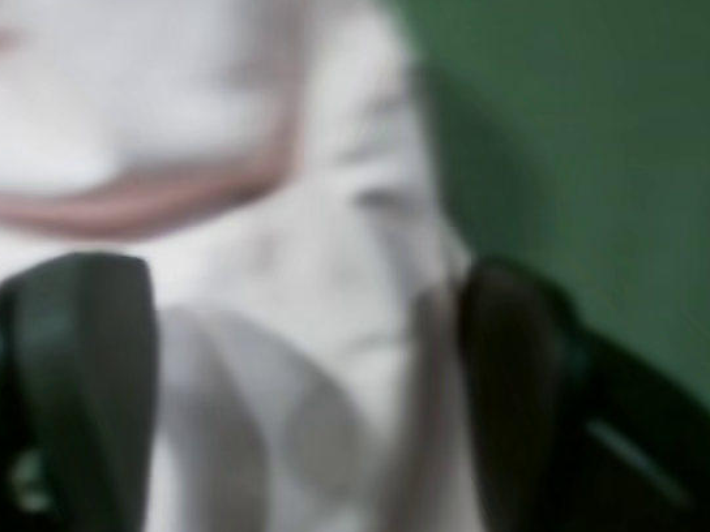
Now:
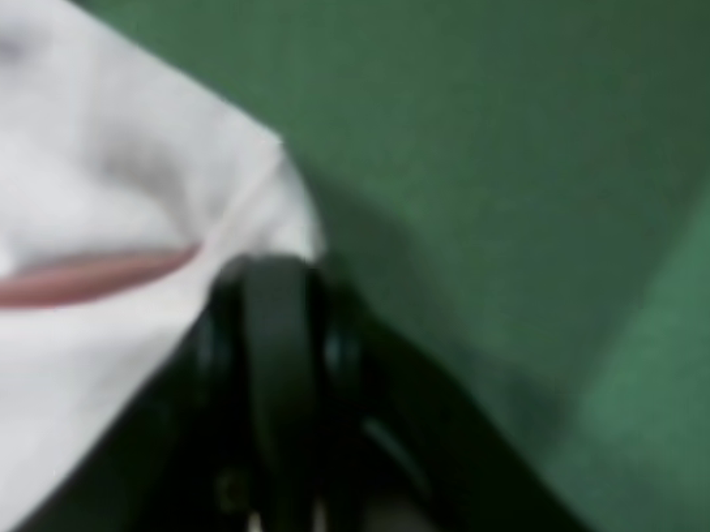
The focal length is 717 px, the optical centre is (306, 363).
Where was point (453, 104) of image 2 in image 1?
[619, 2]
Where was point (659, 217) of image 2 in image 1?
out of view
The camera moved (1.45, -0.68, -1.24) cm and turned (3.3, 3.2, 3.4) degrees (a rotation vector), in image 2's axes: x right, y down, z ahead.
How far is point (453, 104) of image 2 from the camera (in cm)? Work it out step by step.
In image 1: (619, 2)
Lens distortion: small
Without the rotation = (619, 2) rotated by (-3.3, -3.2, -3.4) degrees = (545, 44)
Parallax in x = 545 − 453 = 92 px
Pixels from centre = 545 − 306 = 239 px
Depth = (focal length × move right − pixels from centre × move ahead) / parallax = (717 × 1.45 − 239 × (-1.24)) / 92 = (1039.65 − (-296.36)) / 92 = 1336.01 / 92 = 14.5 cm
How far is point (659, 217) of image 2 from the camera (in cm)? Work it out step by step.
In image 1: out of view, so can't triangulate
Depth by eye ≈ 13.7 cm
